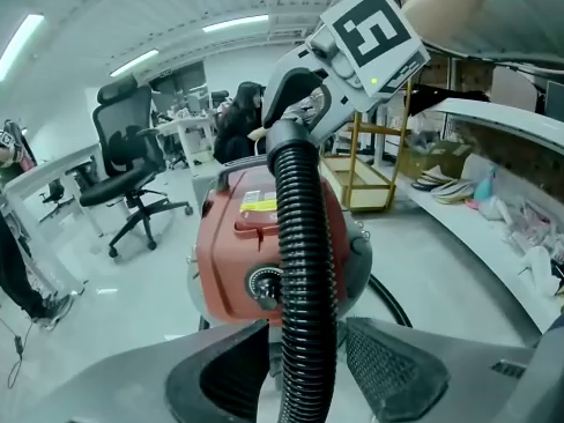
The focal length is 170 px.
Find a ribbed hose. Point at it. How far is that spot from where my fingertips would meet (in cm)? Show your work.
Where the fingertips would meet: at (317, 317), depth ≈ 11.0 cm
Ribbed hose: at (308, 280), depth ≈ 9.9 cm
Forward = object depth − fingertip depth = 9.9 − 11.0 = -1.1 cm
Right of the fingertips ≈ -0.7 cm
Down from the fingertips ≈ -2.9 cm
Distance = √(forward² + right² + down²) = √((-1.1)² + (-0.7)² + (-2.9)²) = 3.2 cm
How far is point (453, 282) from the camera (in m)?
0.547
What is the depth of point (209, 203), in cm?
22.6
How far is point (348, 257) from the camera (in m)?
0.229
